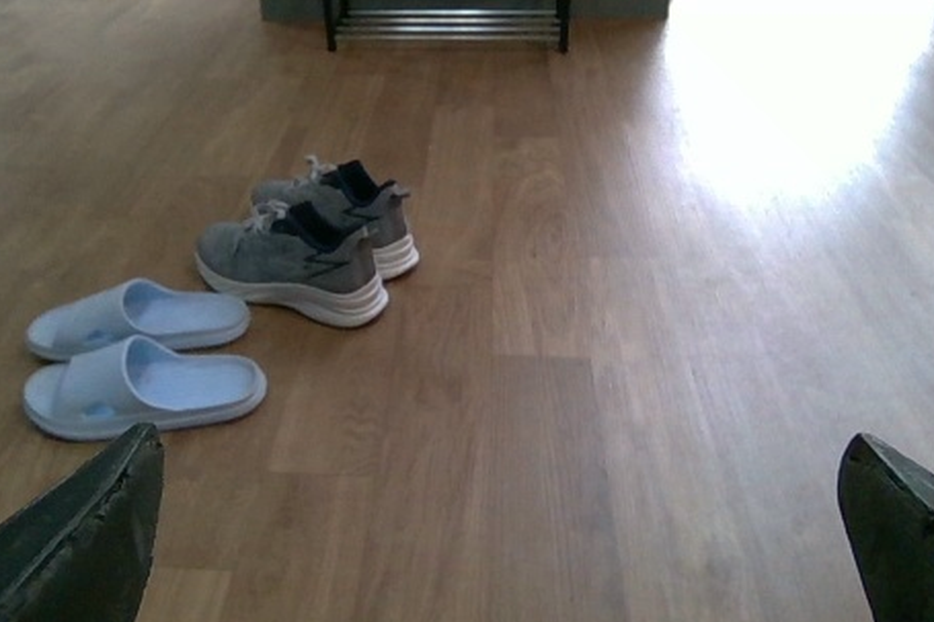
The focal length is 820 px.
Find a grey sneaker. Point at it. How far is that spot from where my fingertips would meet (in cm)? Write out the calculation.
Where the fingertips would meet: at (499, 454), depth ≈ 10.0 cm
Grey sneaker: at (286, 259), depth ≈ 94.5 cm
Ahead = object depth − fingertip depth = 94.5 − 10.0 = 84.5 cm
Right of the fingertips ≈ -18.0 cm
Down from the fingertips ≈ -3.5 cm
Distance = √(ahead² + right² + down²) = √(84.5² + (-18.0)² + (-3.5)²) = 86.5 cm
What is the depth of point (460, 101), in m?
1.485
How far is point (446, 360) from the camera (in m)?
0.882
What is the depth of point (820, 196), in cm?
118.4
